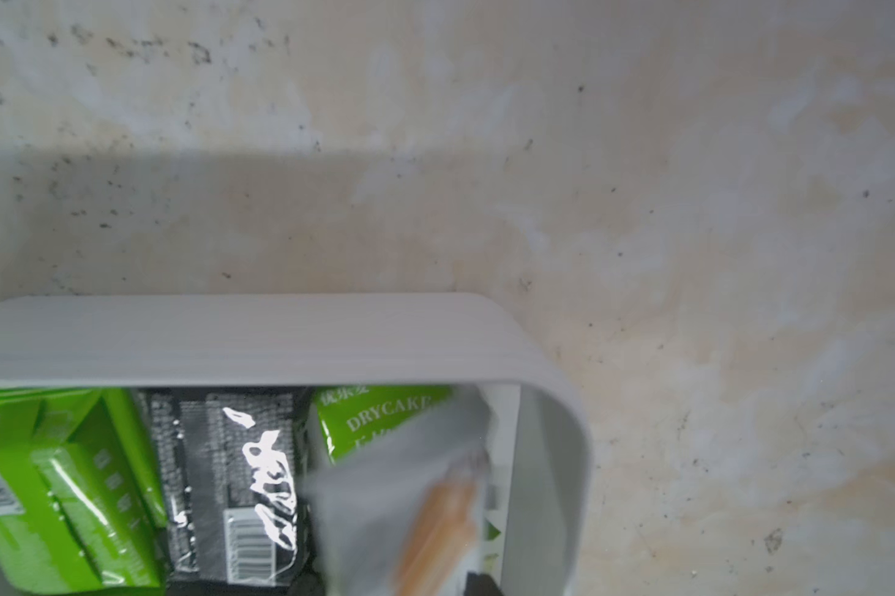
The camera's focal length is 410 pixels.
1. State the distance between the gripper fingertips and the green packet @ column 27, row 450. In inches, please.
About 4.3 inches.
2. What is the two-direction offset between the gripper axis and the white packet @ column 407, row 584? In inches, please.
0.1 inches right / 0.7 inches down.
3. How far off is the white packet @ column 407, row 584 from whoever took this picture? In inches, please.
About 4.5 inches.
